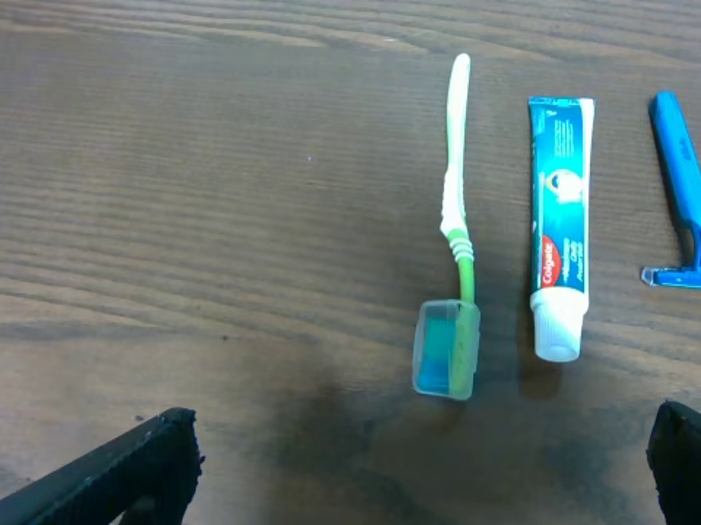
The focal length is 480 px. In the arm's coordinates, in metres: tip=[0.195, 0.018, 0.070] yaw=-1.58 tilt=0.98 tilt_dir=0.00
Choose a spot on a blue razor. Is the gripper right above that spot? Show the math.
Blue razor: pixel (700, 276)
Where the gripper would land: (410, 475)
Offset right in the picture ~ 0.117 m
Offset up in the picture ~ 0.075 m
Picture right, in the arm's axes = (cos(yaw), sin(yaw)) = (cos(-1.58), sin(-1.58)) = (-0.009, -1.000)
Picture up, in the arm's axes = (-sin(yaw), cos(yaw)) = (1.000, -0.009)
Move = offset right * picture right + offset up * picture up = 0.117 * (-0.009, -1.000) + 0.075 * (1.000, -0.009) = (0.074, -0.118) m
Target = tip + move = (0.195, 0.018) + (0.074, -0.118) = (0.269, -0.100) m
Distance to move = sqrt(0.074**2 + (-0.118)**2) = 0.139 m
Lined up (within 0.02 m)? 0.139 >= 0.02, so no
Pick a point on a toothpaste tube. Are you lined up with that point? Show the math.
Toothpaste tube: pixel (561, 115)
Where the gripper would land: (410, 475)
Offset right in the picture ~ 0.072 m
Offset up in the picture ~ 0.162 m
Picture right, in the arm's axes = (cos(yaw), sin(yaw)) = (cos(-1.58), sin(-1.58)) = (-0.009, -1.000)
Picture up, in the arm's axes = (-sin(yaw), cos(yaw)) = (1.000, -0.009)
Move = offset right * picture right + offset up * picture up = 0.072 * (-0.009, -1.000) + 0.162 * (1.000, -0.009) = (0.161, -0.073) m
Target = tip + move = (0.195, 0.018) + (0.161, -0.073) = (0.356, -0.055) m
Distance to move = sqrt(0.161**2 + (-0.073)**2) = 0.177 m
Lined up (within 0.02 m)? 0.177 >= 0.02, so no
